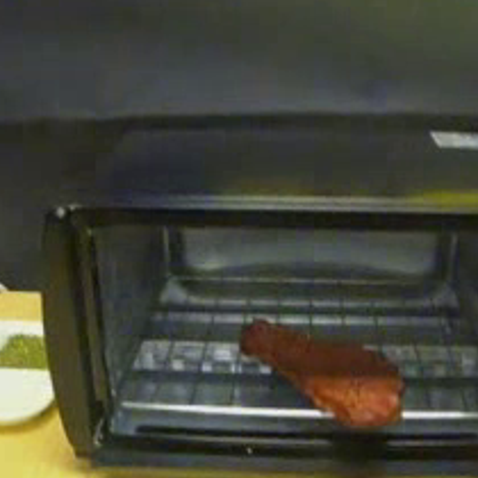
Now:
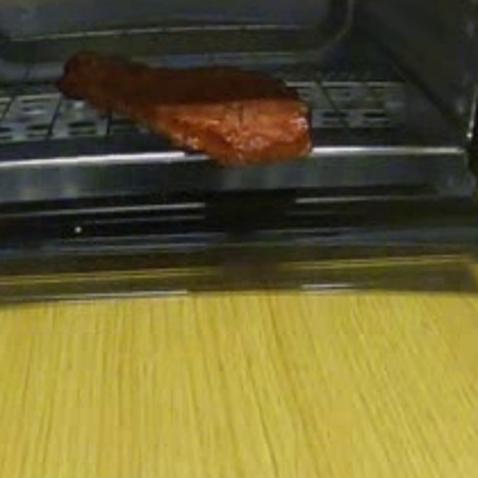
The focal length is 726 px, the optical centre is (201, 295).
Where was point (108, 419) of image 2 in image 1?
out of view
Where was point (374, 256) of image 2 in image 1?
[436, 476]
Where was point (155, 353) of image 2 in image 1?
out of view
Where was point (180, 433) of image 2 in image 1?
out of view
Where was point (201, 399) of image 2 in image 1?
out of view
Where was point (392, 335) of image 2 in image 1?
out of view
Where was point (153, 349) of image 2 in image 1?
out of view
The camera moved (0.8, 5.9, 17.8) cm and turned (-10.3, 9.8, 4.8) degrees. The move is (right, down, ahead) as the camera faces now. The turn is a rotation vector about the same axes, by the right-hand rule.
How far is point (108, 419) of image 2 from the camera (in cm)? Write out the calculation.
Match in image 1: out of view, so can't triangulate
Depth by eye ≈ 23.6 cm
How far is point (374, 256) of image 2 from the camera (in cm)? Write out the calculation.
Match in image 1: (436, 476)
Lens distortion: too large to triangulate
Depth by eye ≈ 29.6 cm
